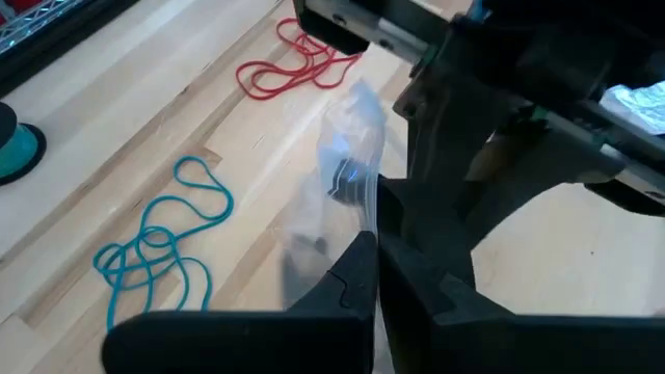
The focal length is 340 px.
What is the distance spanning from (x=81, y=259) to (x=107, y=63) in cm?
21.4

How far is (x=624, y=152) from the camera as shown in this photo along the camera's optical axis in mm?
118

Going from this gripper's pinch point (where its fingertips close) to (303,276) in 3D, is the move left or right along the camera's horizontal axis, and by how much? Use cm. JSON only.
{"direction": "left", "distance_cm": 3.4}

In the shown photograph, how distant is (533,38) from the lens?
102 millimetres

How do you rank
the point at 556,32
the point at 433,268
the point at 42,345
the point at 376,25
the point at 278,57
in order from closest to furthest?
the point at 433,268, the point at 556,32, the point at 376,25, the point at 42,345, the point at 278,57

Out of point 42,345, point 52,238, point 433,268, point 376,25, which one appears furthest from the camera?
point 52,238

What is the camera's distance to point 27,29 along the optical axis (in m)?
0.341

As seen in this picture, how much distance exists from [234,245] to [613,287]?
0.976 ft

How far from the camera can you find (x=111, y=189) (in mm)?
288

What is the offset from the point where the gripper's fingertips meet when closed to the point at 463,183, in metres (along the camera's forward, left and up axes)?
(0.019, -0.039, 0.022)

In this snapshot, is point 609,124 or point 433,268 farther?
point 609,124

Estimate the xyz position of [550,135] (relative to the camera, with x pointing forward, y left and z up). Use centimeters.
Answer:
(10.7, -6.9, 1.7)

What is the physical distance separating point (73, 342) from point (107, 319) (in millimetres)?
25

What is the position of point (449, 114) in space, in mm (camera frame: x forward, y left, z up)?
(112, -38, 25)

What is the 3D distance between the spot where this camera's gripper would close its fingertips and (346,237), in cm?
16.2

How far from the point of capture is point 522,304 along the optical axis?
25.0cm

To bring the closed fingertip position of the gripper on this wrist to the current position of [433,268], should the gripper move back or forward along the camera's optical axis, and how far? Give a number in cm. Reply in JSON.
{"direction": "back", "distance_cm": 3.2}

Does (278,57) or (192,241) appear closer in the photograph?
(192,241)

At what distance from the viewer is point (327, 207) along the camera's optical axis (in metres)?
0.282

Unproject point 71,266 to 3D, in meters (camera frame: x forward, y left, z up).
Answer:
(0.257, 0.204, -0.059)

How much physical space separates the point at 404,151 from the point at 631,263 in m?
0.201

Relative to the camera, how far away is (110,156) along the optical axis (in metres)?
0.303

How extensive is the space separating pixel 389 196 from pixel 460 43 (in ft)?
0.187

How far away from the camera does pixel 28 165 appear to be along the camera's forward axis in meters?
0.294

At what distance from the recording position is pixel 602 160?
0.350 feet

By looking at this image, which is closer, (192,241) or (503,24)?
(503,24)

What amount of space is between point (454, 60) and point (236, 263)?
215 millimetres
